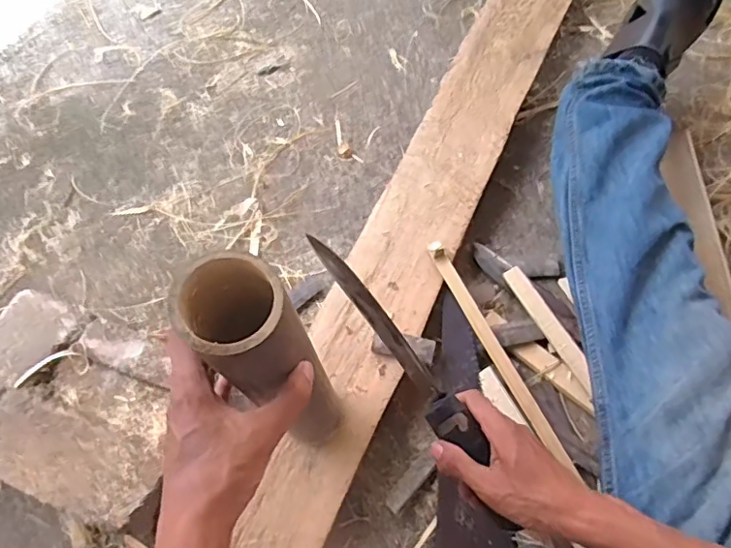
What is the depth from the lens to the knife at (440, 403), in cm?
48.9
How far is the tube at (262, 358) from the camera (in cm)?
46.7
